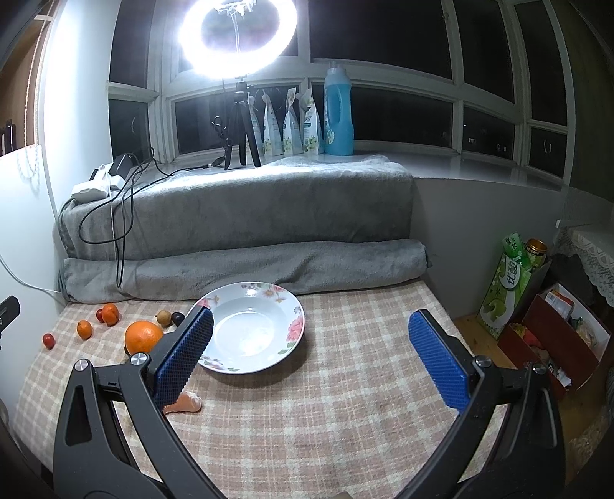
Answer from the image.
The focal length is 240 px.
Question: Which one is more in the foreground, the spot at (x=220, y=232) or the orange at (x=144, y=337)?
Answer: orange at (x=144, y=337)

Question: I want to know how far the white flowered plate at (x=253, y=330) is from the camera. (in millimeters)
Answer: 333

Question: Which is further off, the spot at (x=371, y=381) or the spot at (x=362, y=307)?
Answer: spot at (x=362, y=307)

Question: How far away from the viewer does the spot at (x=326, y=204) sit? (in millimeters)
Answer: 400

